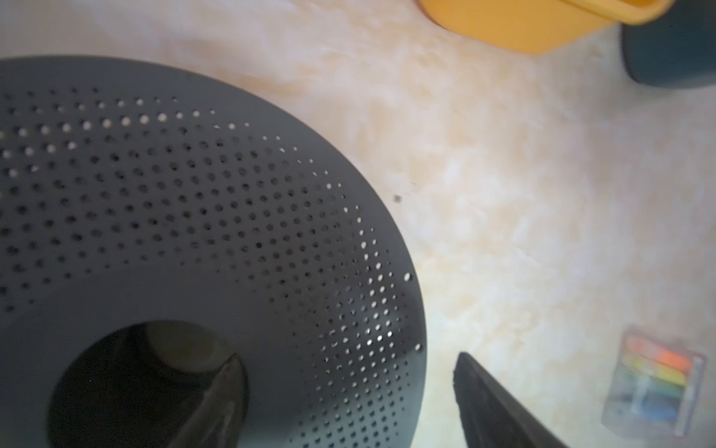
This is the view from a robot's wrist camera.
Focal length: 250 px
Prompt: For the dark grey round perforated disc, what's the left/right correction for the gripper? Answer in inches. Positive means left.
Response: +1.9

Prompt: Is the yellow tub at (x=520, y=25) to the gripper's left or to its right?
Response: right

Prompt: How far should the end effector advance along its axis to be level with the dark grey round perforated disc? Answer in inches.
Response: 0.3

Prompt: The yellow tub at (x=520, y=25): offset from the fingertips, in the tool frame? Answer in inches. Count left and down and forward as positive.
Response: -4.3, -4.7, +5.0

